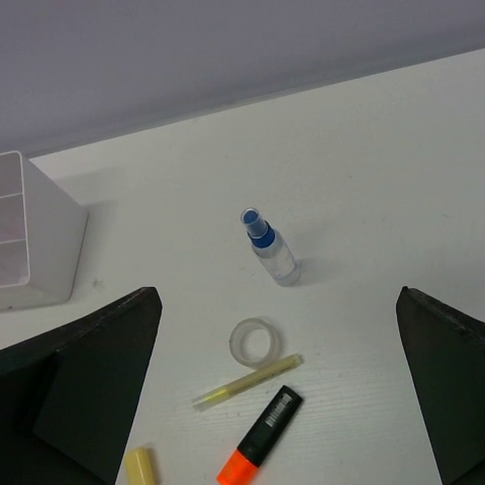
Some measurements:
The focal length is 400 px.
### How far should I advance the hand so its fingertips are level with the orange highlighter at <251, 454>?
around 0.8 cm

### How far is the blue-capped bottle at <271, 250> from my fingertips?
around 22.5 cm

### how far left or right do the fingers have to go to be in line with the orange highlighter at <251, 454>
2.2 cm left

